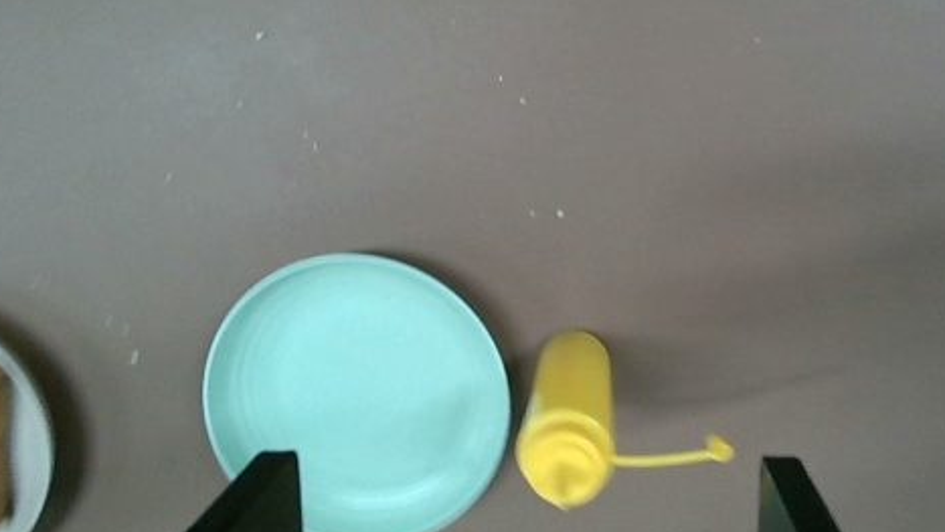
Does the ray from the fingers go within 5 cm of the mustard bottle at [565, 419]? (Y/N) Answer: N.
How far away from the fingertips is the mint green plate at [357, 399] (cm)? Answer: 39.6 cm.
Would a 40 cm advance of the TCP along its approach vector fall short of the mustard bottle at [565, 419]? (Y/N) Answer: N.
